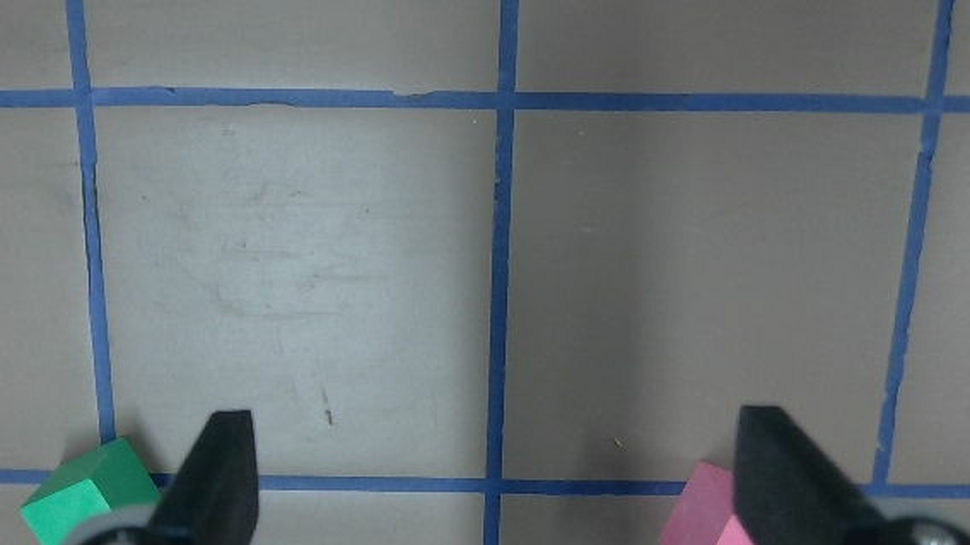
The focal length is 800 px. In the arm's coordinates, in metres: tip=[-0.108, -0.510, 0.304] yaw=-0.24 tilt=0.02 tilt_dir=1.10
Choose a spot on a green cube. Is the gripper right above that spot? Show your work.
Green cube: pixel (103, 480)
Going straight down, the gripper lands at: (467, 197)
Gap right in the image ≈ -0.212 m
Gap up in the image ≈ -0.157 m
Image right, in the arm's axes = (cos(yaw), sin(yaw)) = (cos(-0.24), sin(-0.24)) = (0.971, -0.238)
Image up, in the arm's axes = (-sin(yaw), cos(yaw)) = (0.238, 0.971)
Move = gap right × image right + gap up × image up = -0.212 × (0.971, -0.238) + (-0.157) × (0.238, 0.971) = (-0.243, -0.102) m
Target = tip + move = (-0.108, -0.510) + (-0.243, -0.102) = (-0.351, -0.612) m
Length of the move = √((-0.243)² + (-0.102)²) = 0.264 m
Lined up (within 0.02 m)? 0.264 ≥ 0.02, so no
